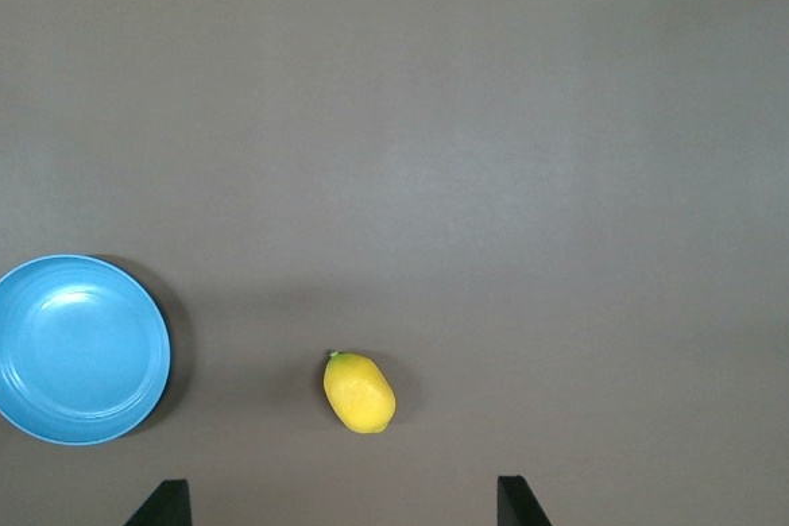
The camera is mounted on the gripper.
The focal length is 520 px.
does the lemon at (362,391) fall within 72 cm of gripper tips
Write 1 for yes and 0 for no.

1

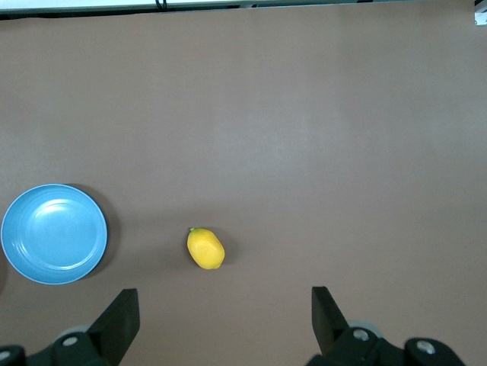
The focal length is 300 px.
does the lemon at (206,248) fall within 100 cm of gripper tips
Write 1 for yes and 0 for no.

1

